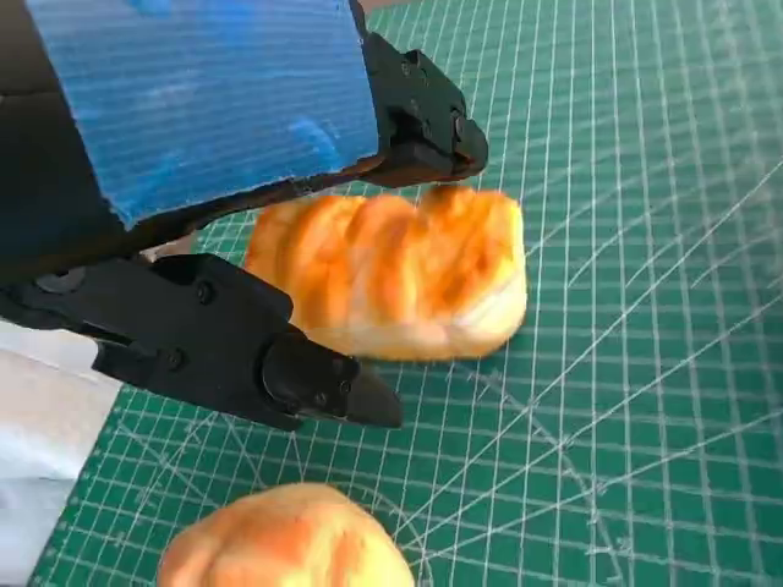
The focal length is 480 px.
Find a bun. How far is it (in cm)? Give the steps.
Location: (389, 278)
Edges: (380, 196), (391, 359)
Span in pixels = √((391 − 380)² + (359 − 196)²) = 163 px
Actual span ≈ 5.2 cm
Distance = focal length × actual span / span in pixels = 480 × 5.2 / 163 = 15.3 cm
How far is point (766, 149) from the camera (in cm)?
18.8
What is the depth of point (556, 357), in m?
0.170
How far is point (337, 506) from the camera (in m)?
0.132
